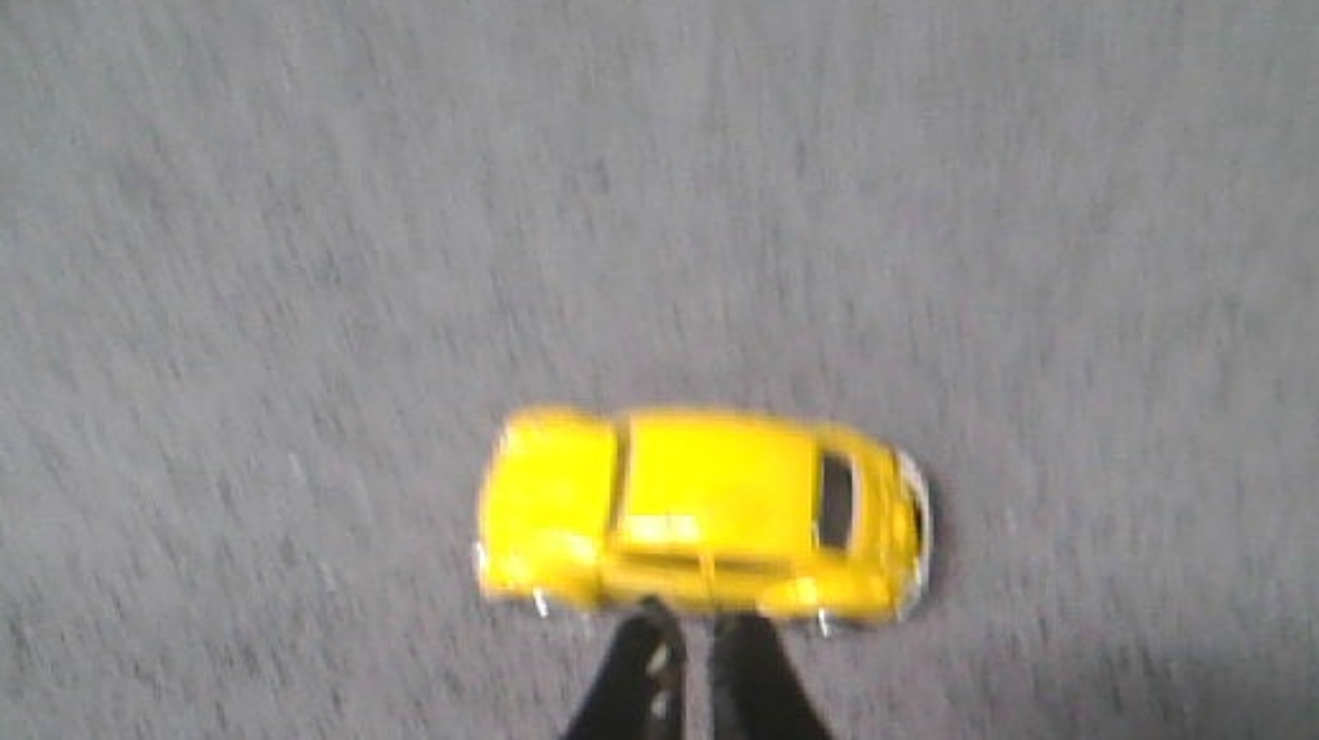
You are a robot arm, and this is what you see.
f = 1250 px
The width of the yellow beetle is 4.9 centimetres.
The yellow beetle appears at a camera distance of 28.5 centimetres.
From one end to the other, the yellow beetle is roughly 11.1 centimetres.
